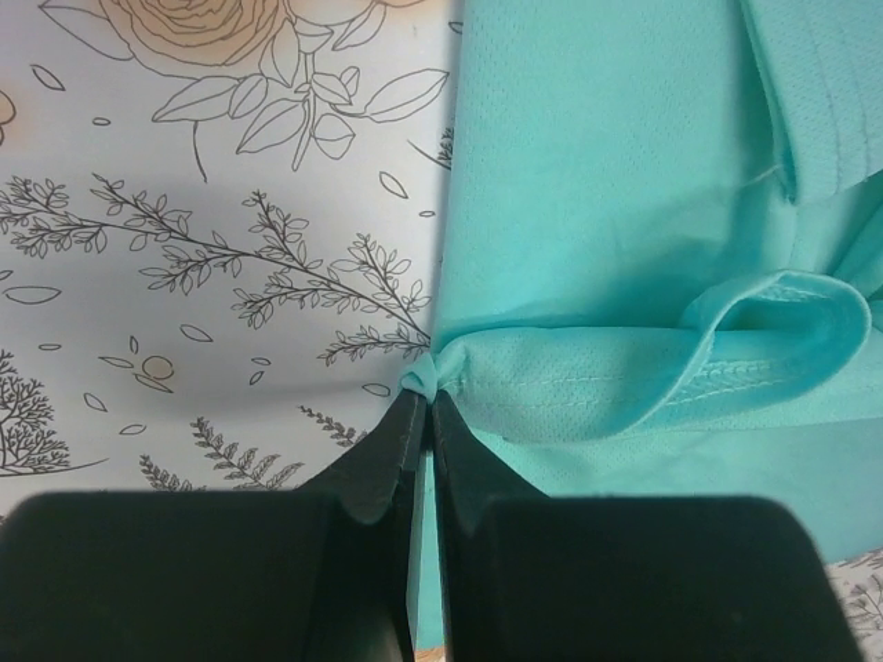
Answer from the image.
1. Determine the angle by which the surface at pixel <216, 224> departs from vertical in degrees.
90
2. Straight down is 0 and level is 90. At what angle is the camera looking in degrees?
32
